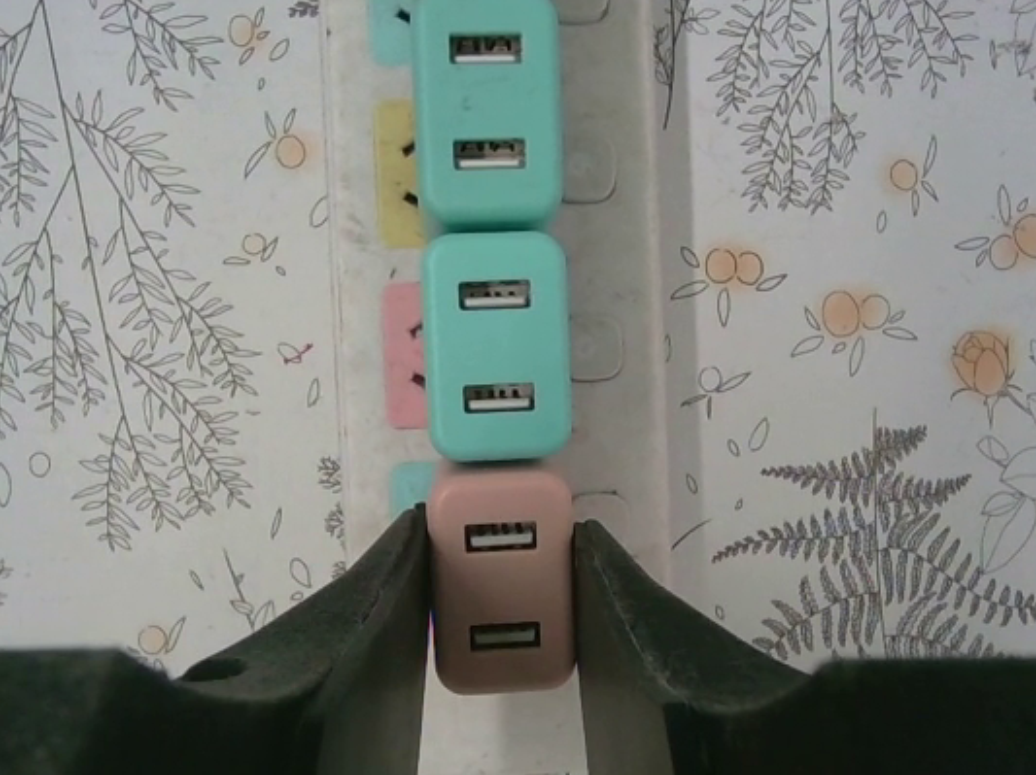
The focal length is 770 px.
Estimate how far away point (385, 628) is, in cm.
8.9
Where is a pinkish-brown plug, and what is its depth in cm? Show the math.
Position in the image: (502, 614)
Endpoints: (497, 469), (508, 692)
Size in the image = √((508 - 497)² + (692 - 469)²) = 223 px
Actual size ≈ 4.0 cm
Depth = focal length × actual size / size in the image = 770 × 4.0 / 223 = 13.8 cm
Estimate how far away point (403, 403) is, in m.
0.178
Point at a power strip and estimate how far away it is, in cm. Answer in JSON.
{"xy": [636, 265], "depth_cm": 18.0}
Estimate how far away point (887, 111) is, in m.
0.213
